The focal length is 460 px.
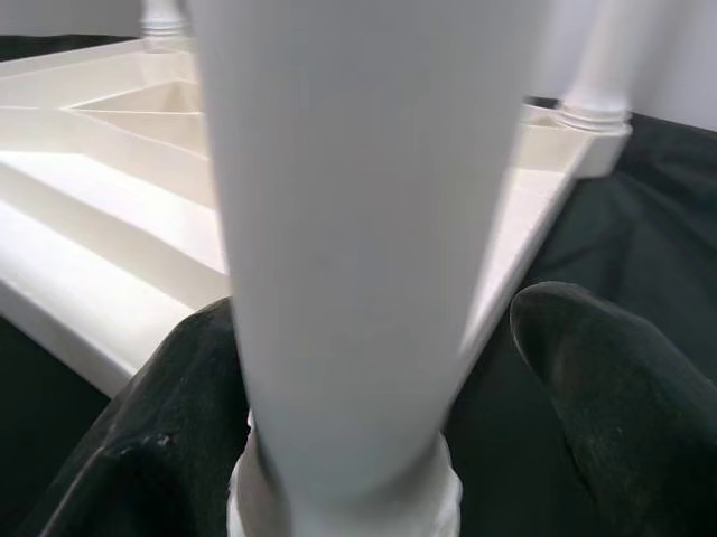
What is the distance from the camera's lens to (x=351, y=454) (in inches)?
2.50

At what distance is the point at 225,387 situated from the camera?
6.5 centimetres

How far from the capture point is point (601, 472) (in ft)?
0.214

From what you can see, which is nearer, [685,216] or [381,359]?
[381,359]

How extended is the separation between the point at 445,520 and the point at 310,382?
0.044 metres

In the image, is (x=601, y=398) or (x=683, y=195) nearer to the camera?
(x=601, y=398)

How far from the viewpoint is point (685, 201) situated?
0.335 meters

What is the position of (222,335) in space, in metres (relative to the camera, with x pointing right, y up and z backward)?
(-0.021, -0.011, -0.069)

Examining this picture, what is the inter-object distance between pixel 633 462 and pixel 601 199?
31.4 cm

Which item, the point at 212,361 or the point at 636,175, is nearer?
the point at 212,361

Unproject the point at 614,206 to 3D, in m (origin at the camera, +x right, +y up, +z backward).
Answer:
(0.182, 0.041, -0.325)

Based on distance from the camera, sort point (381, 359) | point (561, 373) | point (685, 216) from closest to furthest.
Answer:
point (381, 359) < point (561, 373) < point (685, 216)

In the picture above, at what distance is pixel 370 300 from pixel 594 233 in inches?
11.02

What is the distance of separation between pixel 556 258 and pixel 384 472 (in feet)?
0.730

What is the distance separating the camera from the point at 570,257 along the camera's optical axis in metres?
0.262

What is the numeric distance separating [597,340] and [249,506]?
63 millimetres

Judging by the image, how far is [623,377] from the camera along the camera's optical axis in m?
0.066

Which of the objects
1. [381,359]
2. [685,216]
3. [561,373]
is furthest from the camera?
[685,216]

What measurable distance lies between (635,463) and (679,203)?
0.343 metres

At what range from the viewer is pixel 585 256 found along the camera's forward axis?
0.264m

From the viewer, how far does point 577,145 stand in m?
0.344

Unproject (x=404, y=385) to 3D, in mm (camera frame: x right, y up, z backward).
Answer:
(6, -16, -61)

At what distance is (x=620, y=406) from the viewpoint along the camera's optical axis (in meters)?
0.065
